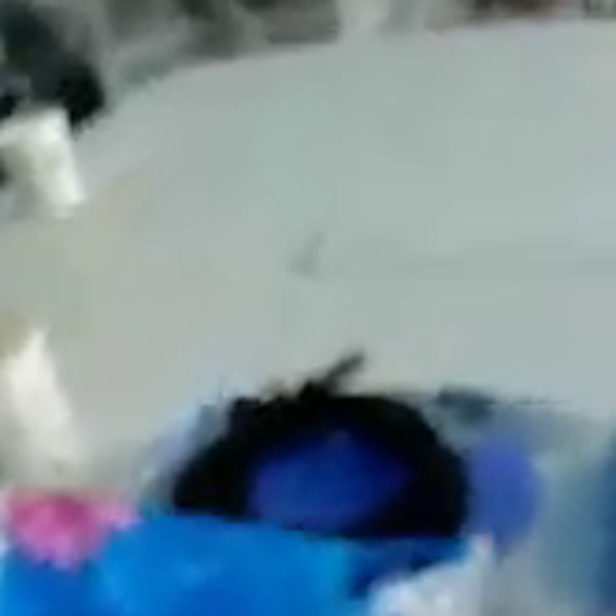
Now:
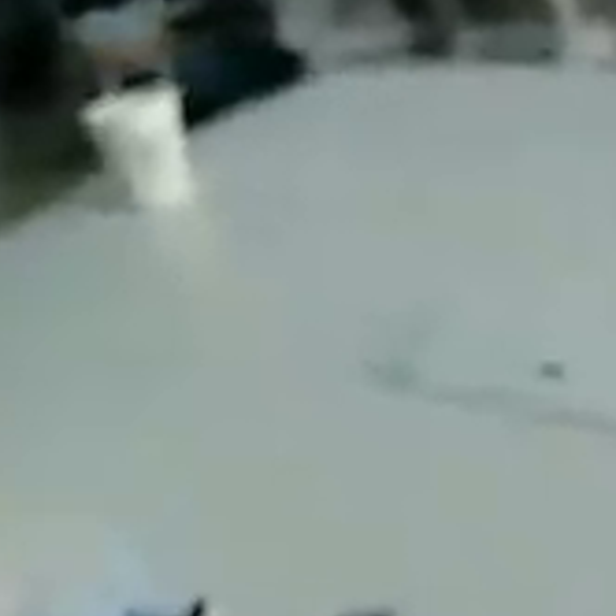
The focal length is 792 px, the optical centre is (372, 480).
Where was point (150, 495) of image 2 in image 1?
[168, 365]
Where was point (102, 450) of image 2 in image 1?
[115, 354]
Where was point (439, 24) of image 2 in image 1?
[222, 17]
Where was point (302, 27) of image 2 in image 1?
[88, 44]
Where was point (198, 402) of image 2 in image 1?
[174, 310]
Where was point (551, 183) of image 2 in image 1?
[374, 128]
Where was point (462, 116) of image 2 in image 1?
[286, 93]
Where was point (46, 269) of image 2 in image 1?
out of view
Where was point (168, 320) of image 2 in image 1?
[121, 273]
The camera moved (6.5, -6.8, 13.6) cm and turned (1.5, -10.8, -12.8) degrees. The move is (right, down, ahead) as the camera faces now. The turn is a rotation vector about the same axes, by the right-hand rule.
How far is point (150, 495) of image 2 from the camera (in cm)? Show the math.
Same point in image 1: (168, 365)
Lens distortion: too large to triangulate
Estimated depth ~ 28.0 cm
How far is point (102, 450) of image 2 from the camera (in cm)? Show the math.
Same point in image 1: (115, 354)
Lens distortion: too large to triangulate
Estimated depth ~ 30.9 cm
